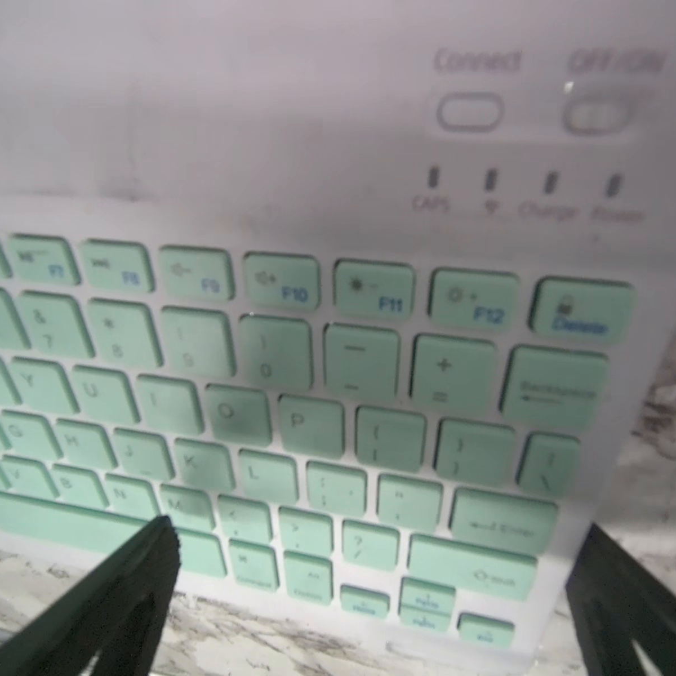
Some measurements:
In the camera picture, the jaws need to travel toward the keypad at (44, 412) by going up.
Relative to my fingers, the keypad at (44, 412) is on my left.
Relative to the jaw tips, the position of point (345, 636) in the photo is lower.
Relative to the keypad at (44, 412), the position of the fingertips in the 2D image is lower.
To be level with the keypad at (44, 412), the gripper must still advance 17 millimeters.
